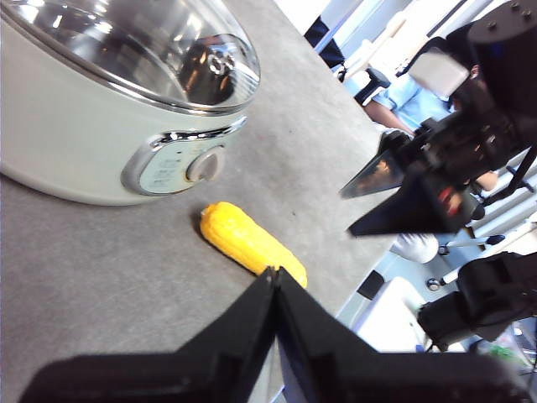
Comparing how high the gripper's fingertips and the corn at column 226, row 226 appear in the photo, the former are lower.
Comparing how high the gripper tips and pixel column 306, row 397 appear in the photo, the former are higher.
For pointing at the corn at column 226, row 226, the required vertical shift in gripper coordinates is down.
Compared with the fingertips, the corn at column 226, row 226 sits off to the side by 4.8 centimetres to the left.
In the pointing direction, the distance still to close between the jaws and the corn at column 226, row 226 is 23.5 centimetres.
